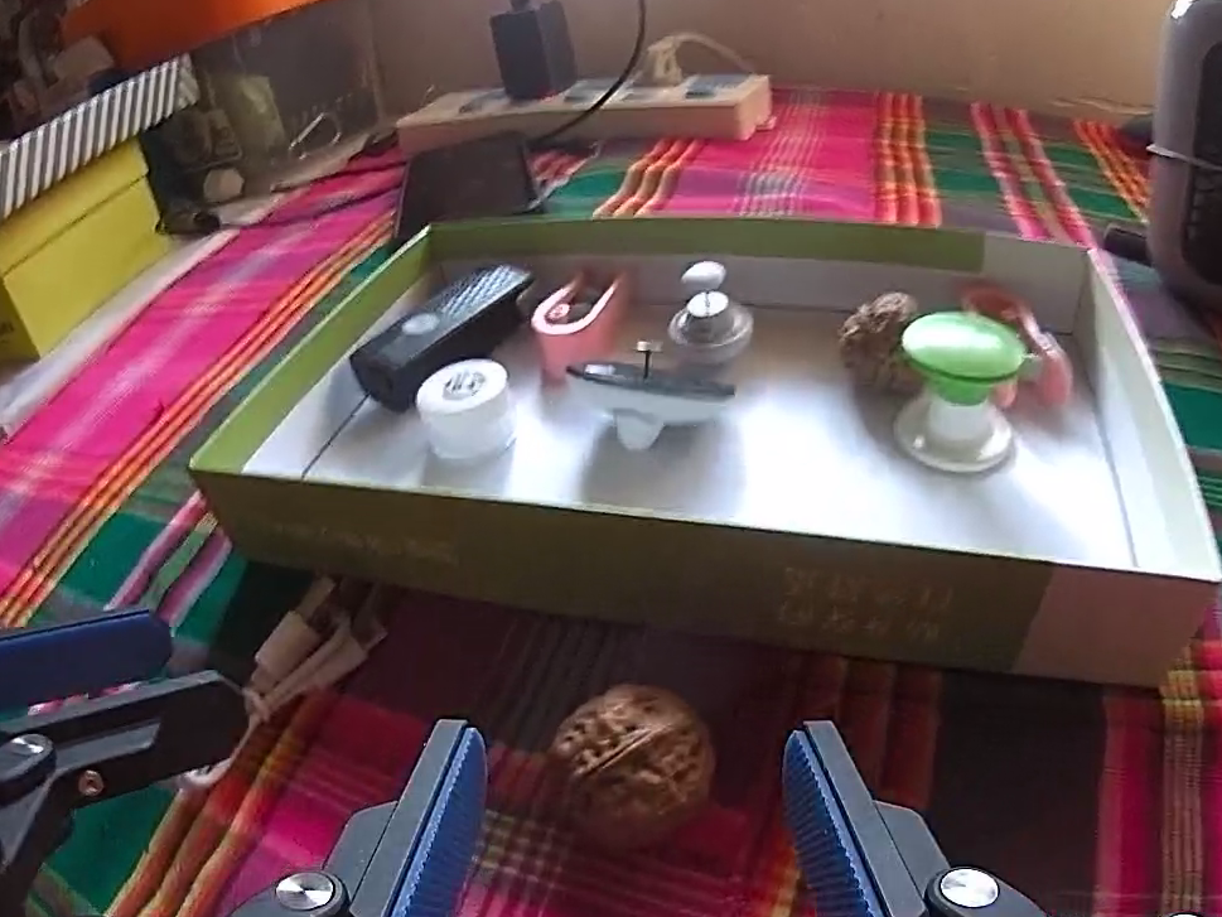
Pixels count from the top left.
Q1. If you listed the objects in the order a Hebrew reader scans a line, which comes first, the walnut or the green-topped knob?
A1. The green-topped knob

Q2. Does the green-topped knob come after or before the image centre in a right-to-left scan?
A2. Before

